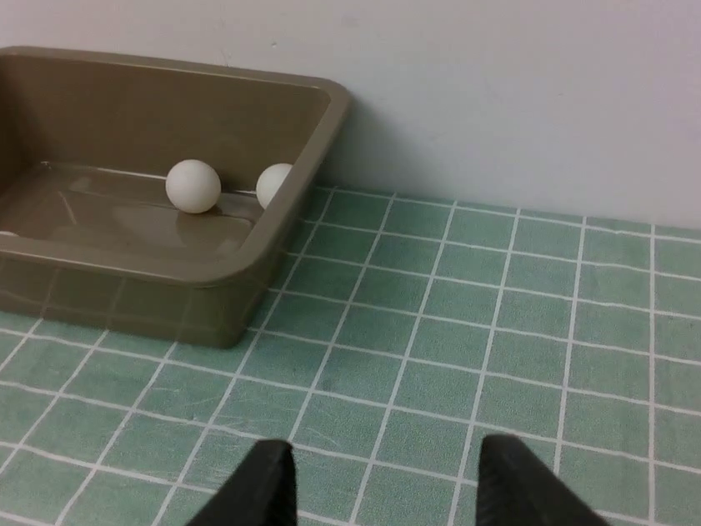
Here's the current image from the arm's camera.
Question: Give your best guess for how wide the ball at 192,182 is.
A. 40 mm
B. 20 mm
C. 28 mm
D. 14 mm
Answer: A

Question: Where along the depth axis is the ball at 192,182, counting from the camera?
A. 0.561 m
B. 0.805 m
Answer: A

